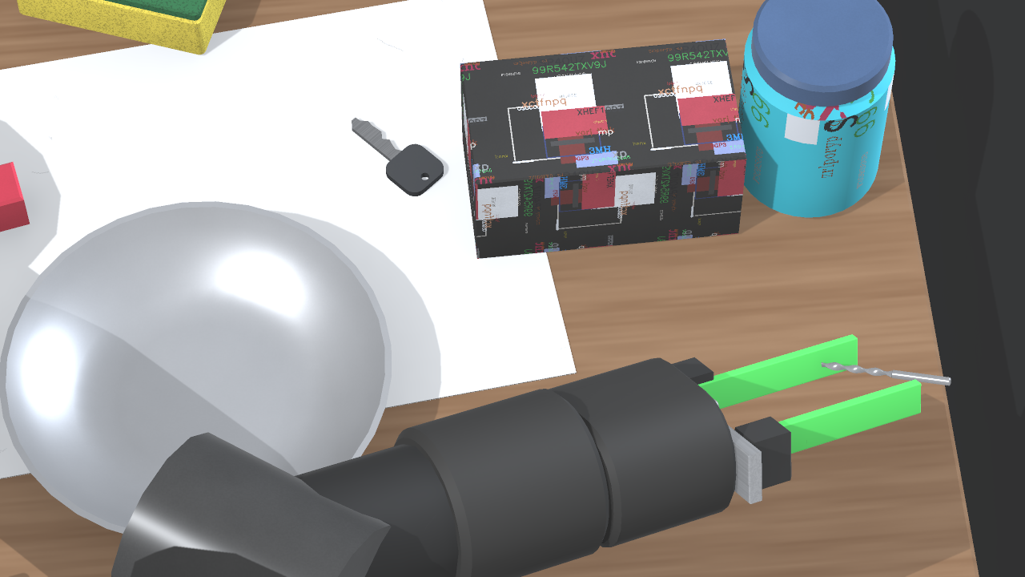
[INFO] distance from camera to point [846, 61] (feet): 4.6
[INFO] the jar seen at [815, 102] z-depth (feet): 4.6
[INFO] the key seen at [403, 162] distance from viewpoint (feet): 4.9
[INFO] viewer distance to the bowl seen at [190, 353] (feet): 4.8
[INFO] the box seen at [602, 148] depth (feet): 4.7
